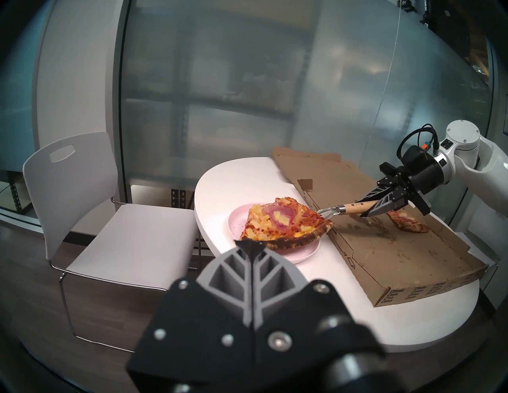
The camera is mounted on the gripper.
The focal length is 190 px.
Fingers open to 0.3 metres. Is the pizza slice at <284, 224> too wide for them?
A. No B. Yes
A

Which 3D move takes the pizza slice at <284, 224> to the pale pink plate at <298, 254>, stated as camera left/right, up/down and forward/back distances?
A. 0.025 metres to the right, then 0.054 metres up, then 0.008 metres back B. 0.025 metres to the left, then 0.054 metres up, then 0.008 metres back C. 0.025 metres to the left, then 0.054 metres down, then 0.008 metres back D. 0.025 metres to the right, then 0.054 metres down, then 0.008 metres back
D

